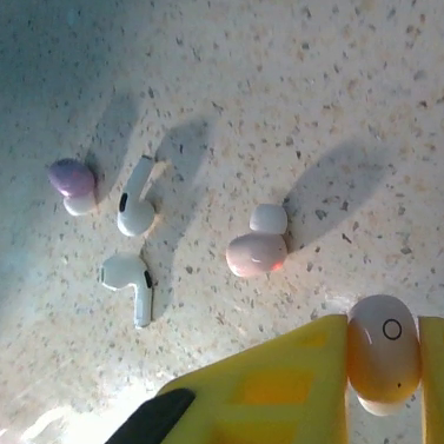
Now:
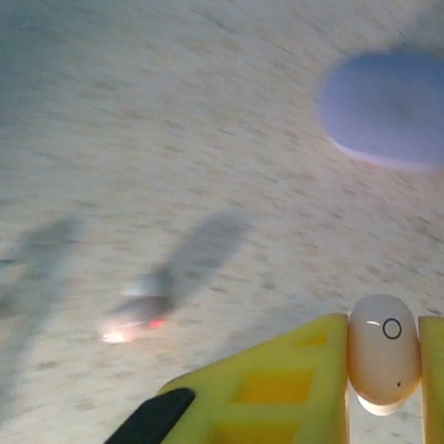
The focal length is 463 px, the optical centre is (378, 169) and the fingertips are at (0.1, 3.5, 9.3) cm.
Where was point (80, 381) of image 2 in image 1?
[219, 296]
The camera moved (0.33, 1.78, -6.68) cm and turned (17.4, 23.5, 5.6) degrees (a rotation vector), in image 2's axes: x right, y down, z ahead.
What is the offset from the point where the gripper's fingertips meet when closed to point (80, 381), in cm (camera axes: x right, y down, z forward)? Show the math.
In image 1: (219, 296)
Lens distortion: small
With the camera's turn undone = (219, 296) rotated by (-17.4, -23.5, -5.6) degrees = (-78, 578)
Shift in y = 578 - 381 = 197 px
Pixels from centre = 578 - 169 = 409 px
Depth = (focal length * move down - pixels from centre * move ahead) / shift = (463 * 1.78 - 409 * (-6.68)) / 197 = (824.14 - (-2732.12)) / 197 = 3556.26 / 197 = 18.1 cm
Right of the camera ~ -11.8 cm
Down from the camera ~ 8.4 cm
From the fingertips = (right, down, depth) - fingertips = (-11.8, 8.4, 18.1) - (0.1, 3.5, 9.3) = (-11.9, 4.9, 8.8) cm
Between the fingers? no
